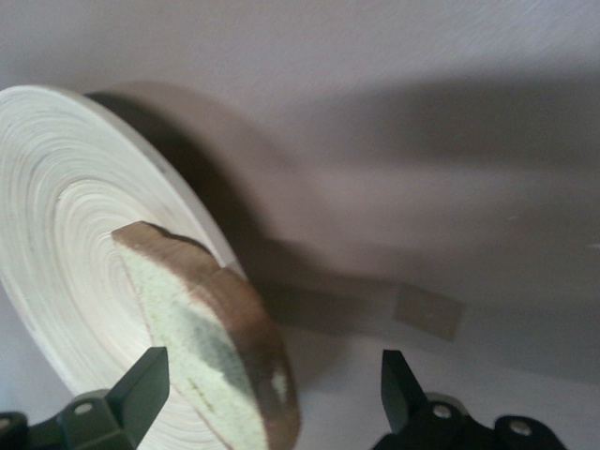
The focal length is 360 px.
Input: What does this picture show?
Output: A slice of bread with a brown crust rests against a round, pale, ringed plate, with two dark gripper fingers at the bottom of the view.
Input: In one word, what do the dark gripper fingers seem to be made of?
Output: Plastic
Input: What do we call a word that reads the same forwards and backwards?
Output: It is called a palindrome.
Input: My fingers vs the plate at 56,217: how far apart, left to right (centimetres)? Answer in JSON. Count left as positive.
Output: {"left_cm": 18.1}
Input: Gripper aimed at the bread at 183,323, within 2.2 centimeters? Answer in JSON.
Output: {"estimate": false}
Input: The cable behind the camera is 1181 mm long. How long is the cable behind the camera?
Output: 1181 mm
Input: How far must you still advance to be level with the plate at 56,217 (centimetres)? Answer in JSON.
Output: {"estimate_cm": 12.8}
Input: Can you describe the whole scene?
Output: A round, cream-coloured plate with fine rings is on the left, with a slice of brown-crusted bread on it. Two black gripper fingers reach in from the bottom, and the plain greyish surface behind has soft, dark shadows and a small brownish patch.
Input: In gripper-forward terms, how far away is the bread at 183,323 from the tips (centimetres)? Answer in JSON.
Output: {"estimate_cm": 1.1}
